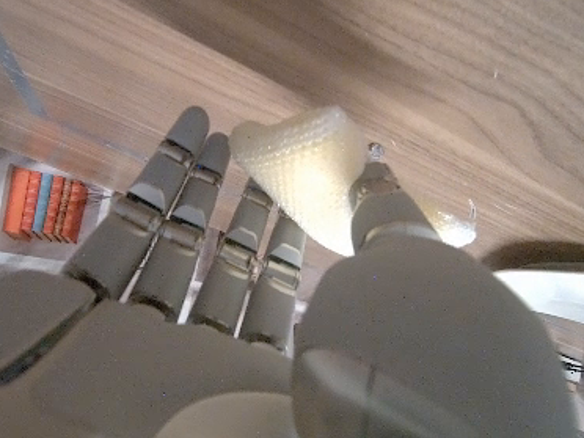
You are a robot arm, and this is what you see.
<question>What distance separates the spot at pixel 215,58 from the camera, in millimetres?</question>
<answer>198 millimetres</answer>
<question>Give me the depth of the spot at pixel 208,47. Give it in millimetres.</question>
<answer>190 millimetres</answer>
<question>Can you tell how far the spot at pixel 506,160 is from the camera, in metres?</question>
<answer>0.223 metres</answer>
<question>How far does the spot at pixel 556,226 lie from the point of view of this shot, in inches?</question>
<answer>11.4 inches</answer>
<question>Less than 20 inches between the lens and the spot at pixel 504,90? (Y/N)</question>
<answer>Y</answer>
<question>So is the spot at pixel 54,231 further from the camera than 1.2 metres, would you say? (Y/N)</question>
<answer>N</answer>
